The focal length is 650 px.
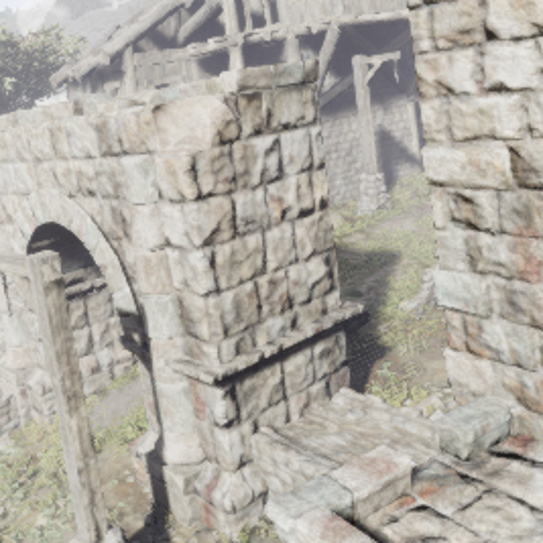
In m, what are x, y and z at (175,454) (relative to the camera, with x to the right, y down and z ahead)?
(-1.42, 2.53, 9.36)

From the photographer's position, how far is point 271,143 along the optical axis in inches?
352

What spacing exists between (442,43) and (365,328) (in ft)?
28.3

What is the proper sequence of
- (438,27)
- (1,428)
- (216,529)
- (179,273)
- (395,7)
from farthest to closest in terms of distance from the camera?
(395,7) > (1,428) > (216,529) > (179,273) > (438,27)

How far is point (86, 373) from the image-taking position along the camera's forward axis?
13.4 metres

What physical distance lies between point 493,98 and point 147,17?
58.7 ft

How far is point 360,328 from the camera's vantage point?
528 inches

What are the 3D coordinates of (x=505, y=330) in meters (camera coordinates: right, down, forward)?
(1.76, 0.42, 5.69)

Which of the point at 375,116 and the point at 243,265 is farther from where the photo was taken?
the point at 375,116

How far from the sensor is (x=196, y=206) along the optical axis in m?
8.11

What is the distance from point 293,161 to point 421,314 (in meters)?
5.64

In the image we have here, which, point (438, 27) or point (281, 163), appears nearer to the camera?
point (438, 27)

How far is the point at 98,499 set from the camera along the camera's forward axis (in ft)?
25.9

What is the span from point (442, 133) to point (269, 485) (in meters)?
5.63

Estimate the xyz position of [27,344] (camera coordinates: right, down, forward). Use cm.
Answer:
(-521, 153, 1328)

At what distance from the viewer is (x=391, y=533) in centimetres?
478

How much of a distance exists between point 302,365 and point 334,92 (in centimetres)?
1381

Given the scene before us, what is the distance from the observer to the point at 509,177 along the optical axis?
5.21 metres

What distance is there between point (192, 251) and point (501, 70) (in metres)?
4.42

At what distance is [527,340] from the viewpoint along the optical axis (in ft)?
18.3

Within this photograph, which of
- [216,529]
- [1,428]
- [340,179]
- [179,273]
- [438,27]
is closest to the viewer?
[438,27]

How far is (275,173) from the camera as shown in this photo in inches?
356

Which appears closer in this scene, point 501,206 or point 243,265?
point 501,206
